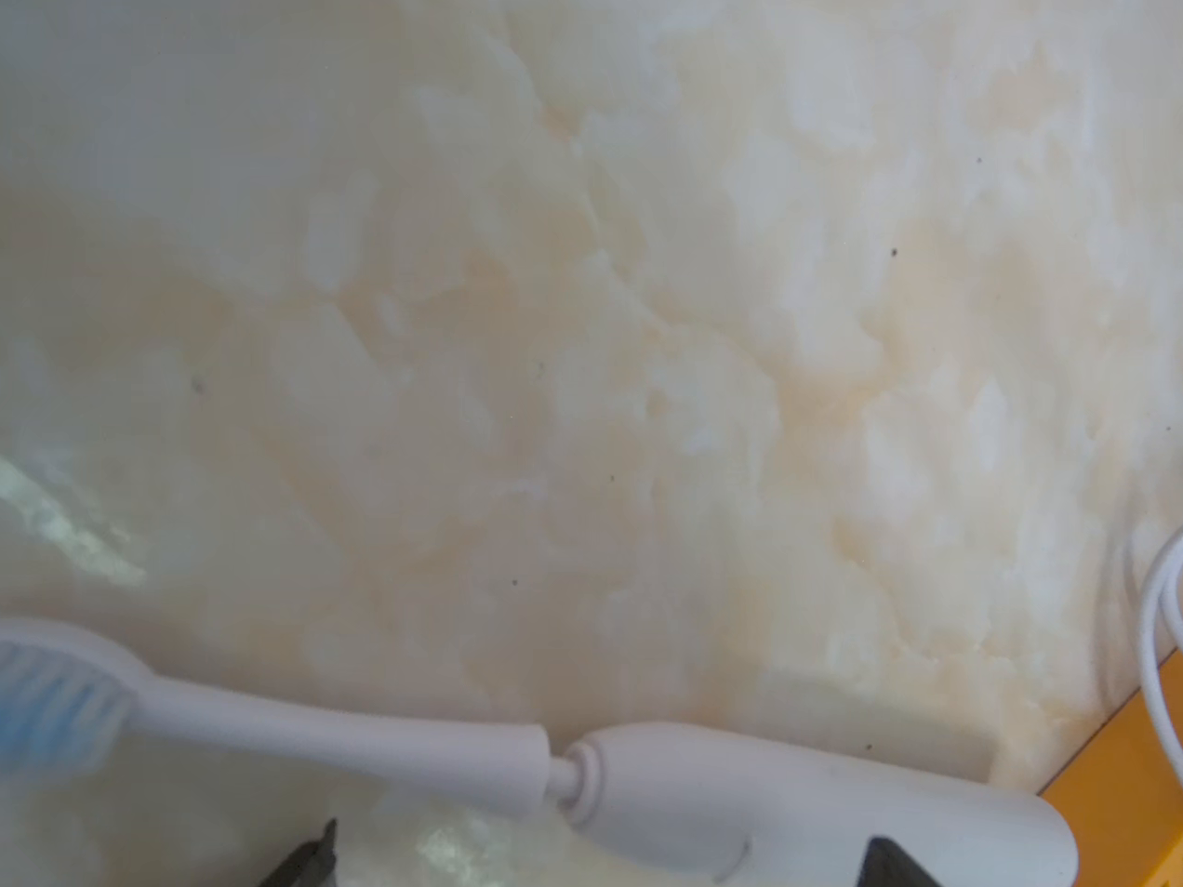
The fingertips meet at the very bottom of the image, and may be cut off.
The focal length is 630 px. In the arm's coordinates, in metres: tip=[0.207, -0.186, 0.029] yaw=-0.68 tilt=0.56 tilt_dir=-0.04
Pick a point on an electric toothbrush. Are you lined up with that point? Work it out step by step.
Electric toothbrush: at (679, 800)
Spot straight below the gripper: (566, 831)
Error right in the image ≈ 0.017 m
Error up in the image ≈ 0.004 m
Image right, in the arm's axes = (cos(yaw), sin(yaw)) = (cos(-0.68), sin(-0.68)) = (0.778, -0.629)
Image up, in the arm's axes = (-sin(yaw), cos(yaw)) = (0.629, 0.778)
Move = error right * image right + error up * image up = 0.017 * (0.778, -0.629) + 0.004 * (0.629, 0.778) = (0.016, -0.008) m
New position = tip + move = (0.207, -0.186) + (0.016, -0.008) = (0.223, -0.194) m
Distance to move = sqrt(0.016^2 + (-0.008)^2) = 0.018 m
Lined up (within 0.02 m)? 0.018 < 0.02, so yes
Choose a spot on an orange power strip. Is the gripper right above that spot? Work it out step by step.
Orange power strip: at (1107, 780)
Spot straight below the gripper: (566, 831)
Error right in the image ≈ 0.172 m
Error up in the image ≈ -0.033 m (measured in the arm's xy plane; from this camera angle, the point appears above the landing spot)
Image right, in the arm's axes = (cos(yaw), sin(yaw)) = (cos(-0.68), sin(-0.68)) = (0.778, -0.629)
Image up, in the arm's axes = (-sin(yaw), cos(yaw)) = (0.629, 0.778)
Move = error right * image right + error up * image up = 0.172 * (0.778, -0.629) + (-0.033) * (0.629, 0.778) = (0.113, -0.134) m
New position = tip + move = (0.207, -0.186) + (0.113, -0.134) = (0.320, -0.320) m
Distance to move = sqrt(0.113^2 + (-0.134)^2) = 0.175 m
Lined up (within 0.02 m)? 0.175 >= 0.02, so no
